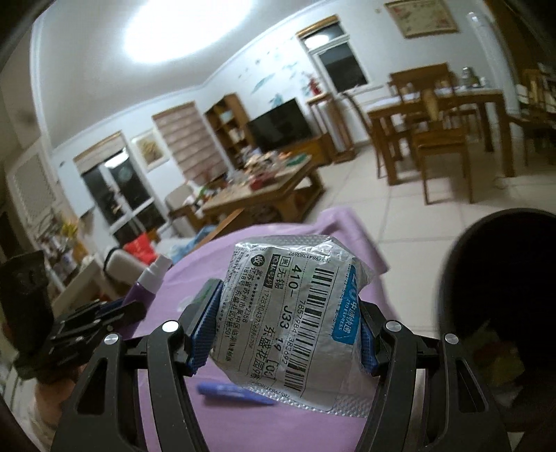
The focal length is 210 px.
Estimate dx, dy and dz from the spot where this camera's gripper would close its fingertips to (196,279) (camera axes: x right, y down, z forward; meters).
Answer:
(-0.190, 0.070, 0.331)

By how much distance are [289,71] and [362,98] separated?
53.30 inches

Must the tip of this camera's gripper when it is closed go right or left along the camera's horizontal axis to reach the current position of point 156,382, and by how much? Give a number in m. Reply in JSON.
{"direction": "left", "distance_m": 0.038}

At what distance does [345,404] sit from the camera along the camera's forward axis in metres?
0.073

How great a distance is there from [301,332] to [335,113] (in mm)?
3464

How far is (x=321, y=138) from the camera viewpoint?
310.8cm

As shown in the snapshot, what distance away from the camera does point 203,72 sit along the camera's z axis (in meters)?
3.286

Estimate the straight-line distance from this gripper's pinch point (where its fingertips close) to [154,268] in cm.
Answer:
14.2

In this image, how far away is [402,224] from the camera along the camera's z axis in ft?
4.411

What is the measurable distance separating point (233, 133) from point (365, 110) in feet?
8.594

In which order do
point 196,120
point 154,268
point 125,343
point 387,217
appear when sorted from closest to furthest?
point 125,343 → point 154,268 → point 387,217 → point 196,120

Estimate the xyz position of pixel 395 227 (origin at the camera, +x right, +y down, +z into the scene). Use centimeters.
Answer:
(81.9, -3.2, 135.4)

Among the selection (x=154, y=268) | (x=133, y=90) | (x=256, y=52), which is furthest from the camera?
(x=256, y=52)

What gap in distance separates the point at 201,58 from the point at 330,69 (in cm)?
224.4

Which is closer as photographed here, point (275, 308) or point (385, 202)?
point (275, 308)

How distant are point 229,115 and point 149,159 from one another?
5.963ft

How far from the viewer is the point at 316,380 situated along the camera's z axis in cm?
7.6

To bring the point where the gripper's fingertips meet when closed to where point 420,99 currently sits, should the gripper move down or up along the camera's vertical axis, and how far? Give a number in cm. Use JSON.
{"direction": "up", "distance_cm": 89.0}

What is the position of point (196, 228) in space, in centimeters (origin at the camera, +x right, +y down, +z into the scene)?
(-124.8, -5.8, 311.3)

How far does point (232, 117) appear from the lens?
12.616 feet

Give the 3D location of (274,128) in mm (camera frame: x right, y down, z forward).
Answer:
(-86, -1848, 3532)

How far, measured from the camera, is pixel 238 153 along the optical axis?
4357 mm

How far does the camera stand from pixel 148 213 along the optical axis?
325.4 centimetres

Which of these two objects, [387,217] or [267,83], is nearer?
[387,217]

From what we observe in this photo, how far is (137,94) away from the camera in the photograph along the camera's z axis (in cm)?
252.9

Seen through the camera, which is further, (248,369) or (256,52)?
(256,52)

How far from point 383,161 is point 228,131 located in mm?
3373
